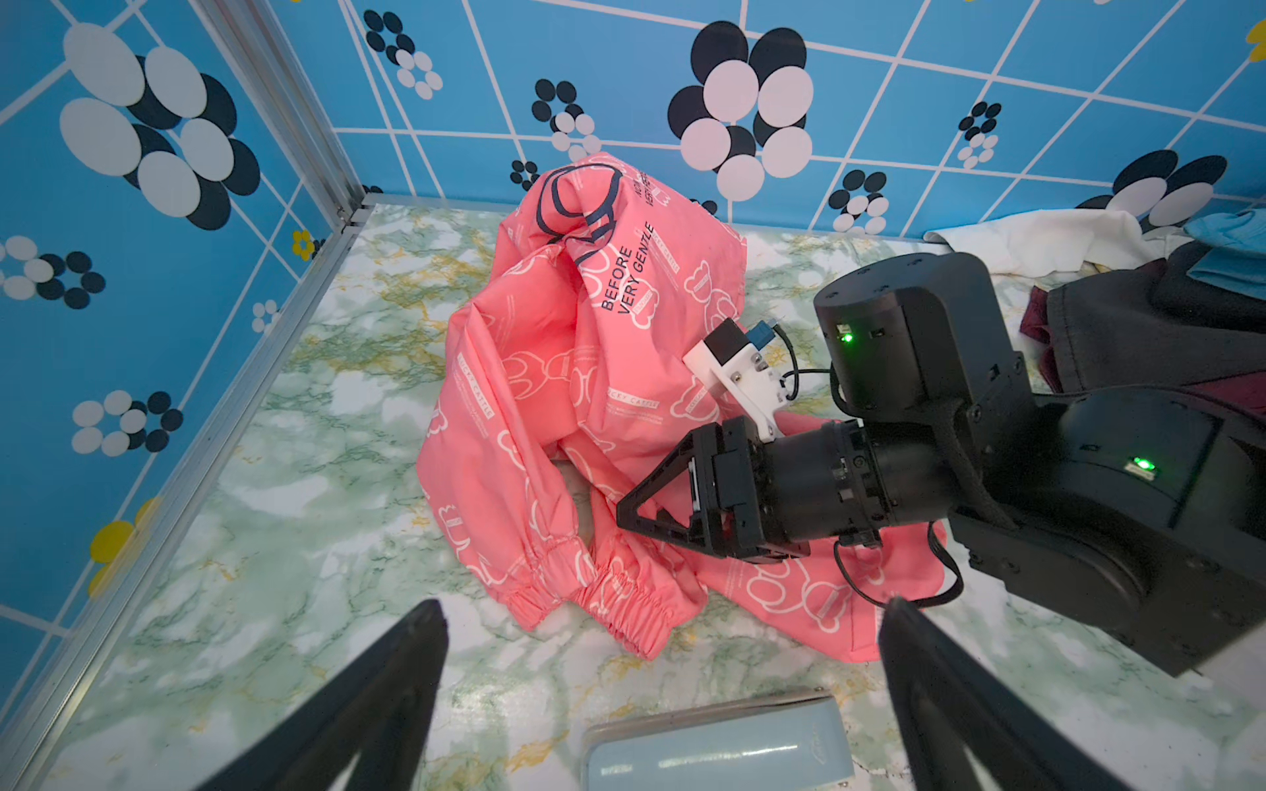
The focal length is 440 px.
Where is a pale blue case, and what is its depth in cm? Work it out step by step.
Position in the image: (716, 750)
Edge pixels: (584, 751), (847, 739)
Span in pixels = sqrt((847 - 584)^2 + (751 - 739)^2) = 263 px
True span ≈ 14.1 cm
Depth = focal length * true span / span in pixels = 440 * 14.1 / 263 = 23.6 cm
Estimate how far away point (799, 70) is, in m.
0.434
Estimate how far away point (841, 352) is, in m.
0.211
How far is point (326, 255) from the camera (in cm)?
48.7
